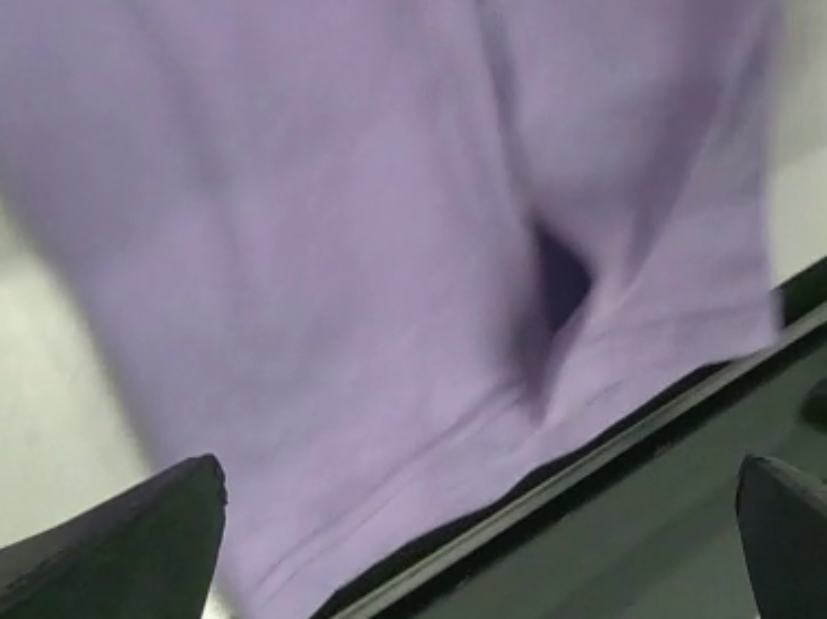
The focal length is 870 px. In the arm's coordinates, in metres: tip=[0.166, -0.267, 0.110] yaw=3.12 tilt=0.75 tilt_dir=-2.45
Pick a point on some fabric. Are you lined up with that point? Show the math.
Fabric: pixel (372, 127)
Where the gripper would land if lowered straight down: (249, 318)
Gap right in the picture ≈ 0.037 m
Gap up in the picture ≈ 0.046 m
Picture right, in the arm's axes = (cos(yaw), sin(yaw)) = (cos(3.12), sin(3.12)) = (-1.000, 0.022)
Picture up, in the arm's axes = (-sin(yaw), cos(yaw)) = (-0.022, -1.000)
Move = gap right · picture right + gap up · picture up = 0.037 · (-1.000, 0.022) + 0.046 · (-0.022, -1.000) = (-0.038, -0.045) m
Goal = tip + move = (0.166, -0.267) + (-0.038, -0.045) = (0.128, -0.312) m
Distance to move = √((-0.038)² + (-0.045)²) = 0.059 m
Lined up (within 0.02 m)? 0.059 ≥ 0.02, so no
